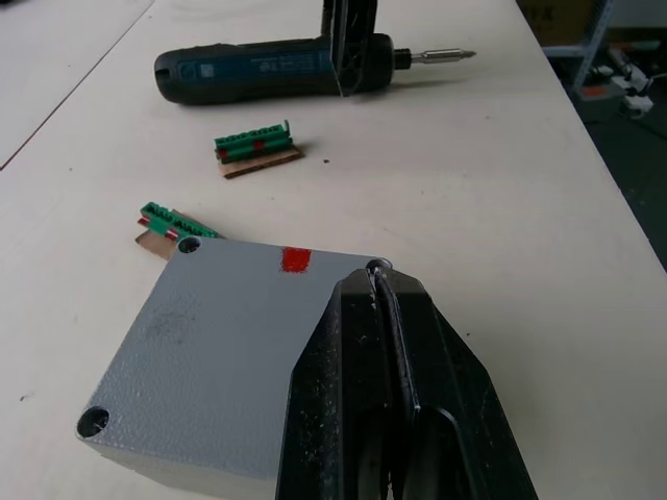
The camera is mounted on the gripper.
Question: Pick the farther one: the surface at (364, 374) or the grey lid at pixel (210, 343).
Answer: The grey lid at pixel (210, 343) is further away.

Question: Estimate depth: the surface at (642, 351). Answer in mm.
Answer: 170 mm, roughly.

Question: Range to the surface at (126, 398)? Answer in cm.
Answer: 11.3 cm from the camera.

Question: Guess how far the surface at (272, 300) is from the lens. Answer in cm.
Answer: Roughly 13.2 cm.

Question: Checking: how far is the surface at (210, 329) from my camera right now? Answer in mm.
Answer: I'd estimate 126 mm.

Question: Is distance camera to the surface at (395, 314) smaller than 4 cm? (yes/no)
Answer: no

